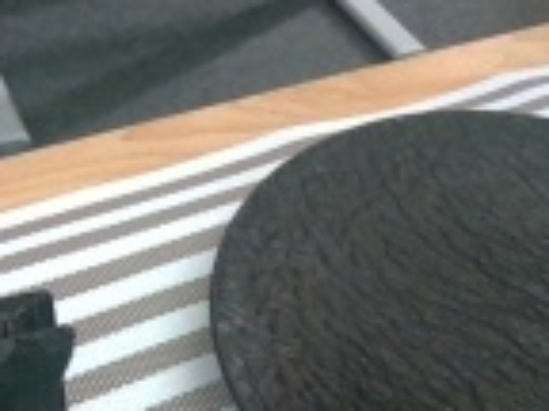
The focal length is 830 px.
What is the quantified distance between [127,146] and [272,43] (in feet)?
4.238

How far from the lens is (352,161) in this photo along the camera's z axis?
31.9 cm

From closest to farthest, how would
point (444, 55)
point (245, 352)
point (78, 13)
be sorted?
point (245, 352) → point (444, 55) → point (78, 13)

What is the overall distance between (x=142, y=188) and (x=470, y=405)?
17.0 centimetres

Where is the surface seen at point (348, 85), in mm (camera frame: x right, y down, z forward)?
(40, -61, 437)

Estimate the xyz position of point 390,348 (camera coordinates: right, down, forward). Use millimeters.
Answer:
(38, 46, 261)

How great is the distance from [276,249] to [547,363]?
0.323ft

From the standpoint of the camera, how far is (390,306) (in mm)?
275

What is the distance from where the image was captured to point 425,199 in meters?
0.313

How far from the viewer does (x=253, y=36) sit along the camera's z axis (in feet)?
5.471

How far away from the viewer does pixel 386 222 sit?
11.94 inches

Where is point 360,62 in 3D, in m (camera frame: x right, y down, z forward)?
(0.168, -0.269, 1.600)

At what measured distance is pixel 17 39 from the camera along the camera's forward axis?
64.35 inches

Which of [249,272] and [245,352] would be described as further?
[249,272]

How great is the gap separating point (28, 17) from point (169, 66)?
1.043 ft

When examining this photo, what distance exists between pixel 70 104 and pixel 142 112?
0.123 metres

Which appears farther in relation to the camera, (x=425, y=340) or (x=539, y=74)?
(x=539, y=74)

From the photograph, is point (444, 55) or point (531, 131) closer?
point (531, 131)

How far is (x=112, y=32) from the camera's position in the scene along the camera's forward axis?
167.0 centimetres

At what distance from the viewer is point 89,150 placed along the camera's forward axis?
393 mm

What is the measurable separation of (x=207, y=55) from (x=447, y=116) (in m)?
1.310

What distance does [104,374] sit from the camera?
26.8cm

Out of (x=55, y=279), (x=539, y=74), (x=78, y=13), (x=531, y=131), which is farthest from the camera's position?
(x=78, y=13)
